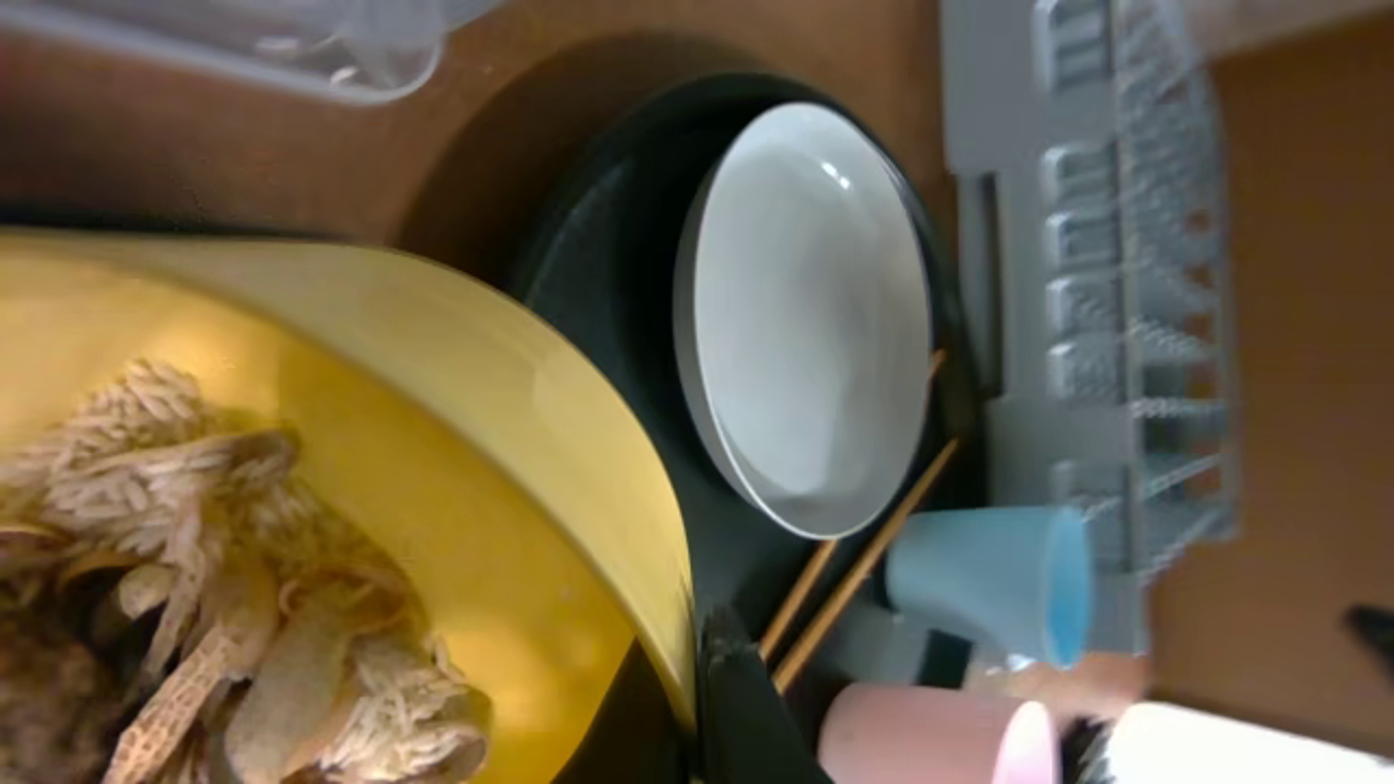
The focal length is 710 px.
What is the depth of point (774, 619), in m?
0.305
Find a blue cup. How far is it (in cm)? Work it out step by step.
Position in the image: (989, 567)
Edge pixels: (889, 588), (1092, 588)
Apparent span = 1092 - 889 = 203 px
Actual span: about 10.4 cm
Distance = focal length * actual span / apparent span = 710 * 10.4 / 203 = 36.4 cm
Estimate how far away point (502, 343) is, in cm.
9.6
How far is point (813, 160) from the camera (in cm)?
32.1
